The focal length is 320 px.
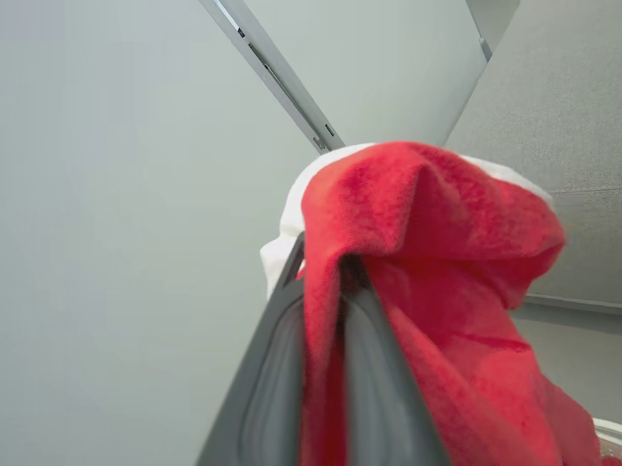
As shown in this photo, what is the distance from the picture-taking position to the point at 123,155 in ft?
1.728

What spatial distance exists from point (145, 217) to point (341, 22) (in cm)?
69.1

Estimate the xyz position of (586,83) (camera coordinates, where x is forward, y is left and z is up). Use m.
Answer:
(0.511, -0.472, 0.257)

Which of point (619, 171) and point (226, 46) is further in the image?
point (226, 46)

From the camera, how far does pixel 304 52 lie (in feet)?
2.474

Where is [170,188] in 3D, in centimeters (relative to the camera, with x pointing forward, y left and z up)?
(58.0, 25.5, 8.2)

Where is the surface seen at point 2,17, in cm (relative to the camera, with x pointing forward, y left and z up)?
(42.1, 43.4, 30.4)

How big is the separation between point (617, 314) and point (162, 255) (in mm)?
790

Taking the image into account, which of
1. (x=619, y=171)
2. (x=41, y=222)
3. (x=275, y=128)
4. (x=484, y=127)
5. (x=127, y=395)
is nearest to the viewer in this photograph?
(x=619, y=171)

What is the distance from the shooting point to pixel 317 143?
2.624 feet

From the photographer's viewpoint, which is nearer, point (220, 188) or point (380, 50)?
point (220, 188)

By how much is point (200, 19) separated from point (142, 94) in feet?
0.639

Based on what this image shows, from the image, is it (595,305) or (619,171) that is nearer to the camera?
(619,171)

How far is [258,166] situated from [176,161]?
17.5 cm

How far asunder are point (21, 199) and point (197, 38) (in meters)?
0.411

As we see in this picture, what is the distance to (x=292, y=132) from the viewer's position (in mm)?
748

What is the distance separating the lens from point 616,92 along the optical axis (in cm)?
45.5

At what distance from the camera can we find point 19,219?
1.445 ft

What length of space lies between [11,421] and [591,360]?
975mm

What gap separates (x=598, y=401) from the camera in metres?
0.496

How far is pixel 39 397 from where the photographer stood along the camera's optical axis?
459mm

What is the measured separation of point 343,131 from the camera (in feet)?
2.722

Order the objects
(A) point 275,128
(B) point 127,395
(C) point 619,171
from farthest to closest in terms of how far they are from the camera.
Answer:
(A) point 275,128 → (B) point 127,395 → (C) point 619,171
